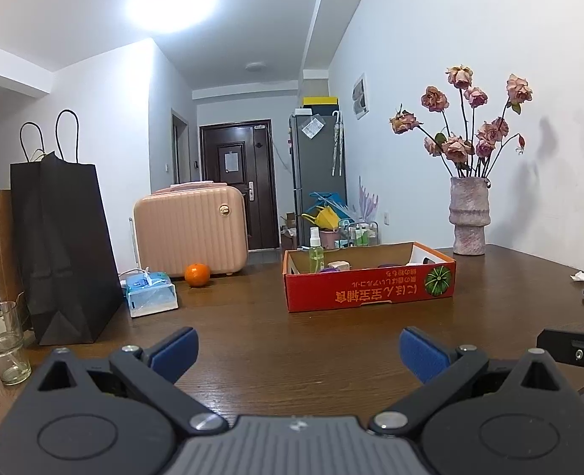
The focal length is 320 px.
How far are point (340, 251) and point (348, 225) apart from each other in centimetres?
187.1

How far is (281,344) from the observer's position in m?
0.440

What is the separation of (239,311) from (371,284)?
0.247 metres

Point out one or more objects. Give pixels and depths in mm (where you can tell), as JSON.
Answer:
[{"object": "wooden table", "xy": [323, 350], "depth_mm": 413}, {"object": "drinking glass", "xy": [1, 343]}, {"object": "black paper bag", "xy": [63, 248], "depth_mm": 424}]

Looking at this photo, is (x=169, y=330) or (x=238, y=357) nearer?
(x=238, y=357)

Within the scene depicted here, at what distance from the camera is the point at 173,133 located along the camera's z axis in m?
3.659

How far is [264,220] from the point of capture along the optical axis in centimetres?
514.5

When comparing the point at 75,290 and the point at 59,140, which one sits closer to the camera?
the point at 75,290

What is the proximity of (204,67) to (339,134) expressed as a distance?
81.63 inches

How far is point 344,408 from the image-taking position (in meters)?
0.283

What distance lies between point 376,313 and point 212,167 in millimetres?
4844

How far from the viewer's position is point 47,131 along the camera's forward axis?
8.561ft

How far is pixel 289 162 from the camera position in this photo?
5035 mm

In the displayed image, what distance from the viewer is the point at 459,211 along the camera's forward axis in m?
0.863

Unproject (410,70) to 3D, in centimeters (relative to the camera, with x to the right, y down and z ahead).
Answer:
(66.5, -96.0, 153.4)

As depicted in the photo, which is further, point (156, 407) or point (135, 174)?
point (135, 174)

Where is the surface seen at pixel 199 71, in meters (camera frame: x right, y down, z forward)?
(-1.263, -2.274, 3.768)

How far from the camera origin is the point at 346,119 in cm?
310.2
